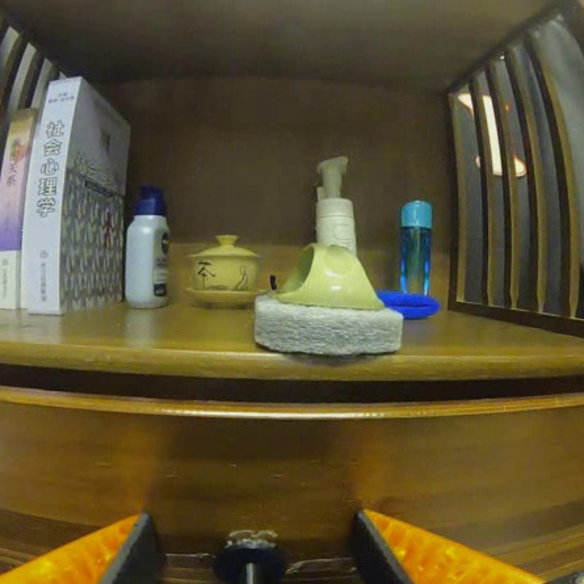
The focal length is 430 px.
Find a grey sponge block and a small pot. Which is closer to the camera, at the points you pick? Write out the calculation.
Grey sponge block: pixel (303, 330), depth ≈ 19.2 cm
Small pot: pixel (227, 264), depth ≈ 40.9 cm
Compare the depths: 19.2 < 40.9
Closer: grey sponge block
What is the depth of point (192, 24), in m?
0.350
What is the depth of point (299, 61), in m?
0.440
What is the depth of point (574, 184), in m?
0.265
